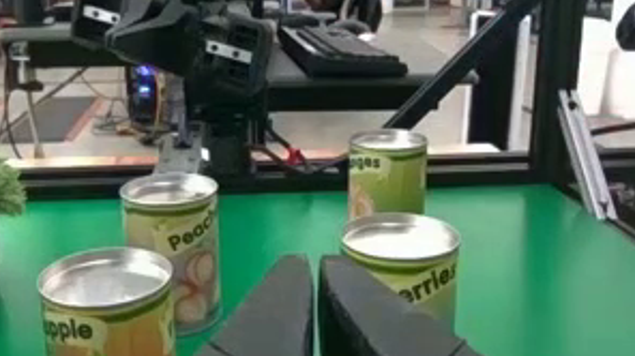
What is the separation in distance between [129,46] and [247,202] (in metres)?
0.26

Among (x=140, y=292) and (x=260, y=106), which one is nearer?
(x=140, y=292)

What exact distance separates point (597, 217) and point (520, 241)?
0.11 meters

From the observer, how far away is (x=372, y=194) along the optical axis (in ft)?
1.97

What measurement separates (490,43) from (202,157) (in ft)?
1.14

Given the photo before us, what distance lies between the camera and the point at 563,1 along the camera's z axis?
0.78m

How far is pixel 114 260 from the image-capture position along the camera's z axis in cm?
35.2

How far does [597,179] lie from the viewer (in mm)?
755

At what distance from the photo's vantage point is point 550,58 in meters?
0.80

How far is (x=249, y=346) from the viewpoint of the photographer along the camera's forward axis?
0.240 ft

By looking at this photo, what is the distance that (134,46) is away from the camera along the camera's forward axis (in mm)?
547

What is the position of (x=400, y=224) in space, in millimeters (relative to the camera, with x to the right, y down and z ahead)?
(47, 27, 417)

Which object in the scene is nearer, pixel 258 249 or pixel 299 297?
pixel 299 297

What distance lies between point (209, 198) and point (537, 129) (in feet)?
1.61

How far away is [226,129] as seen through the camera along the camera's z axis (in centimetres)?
76.6

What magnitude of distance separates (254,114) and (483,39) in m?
0.27

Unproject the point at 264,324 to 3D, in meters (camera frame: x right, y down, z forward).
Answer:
(-0.006, 0.017, 0.079)

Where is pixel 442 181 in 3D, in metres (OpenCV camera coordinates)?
(0.141, 0.003, 0.820)

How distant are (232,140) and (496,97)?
36.0cm

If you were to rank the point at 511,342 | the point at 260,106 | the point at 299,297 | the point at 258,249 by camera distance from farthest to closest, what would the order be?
the point at 260,106, the point at 258,249, the point at 511,342, the point at 299,297

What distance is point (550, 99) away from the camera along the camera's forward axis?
813 mm

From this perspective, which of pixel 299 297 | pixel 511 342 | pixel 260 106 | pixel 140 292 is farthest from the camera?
pixel 260 106
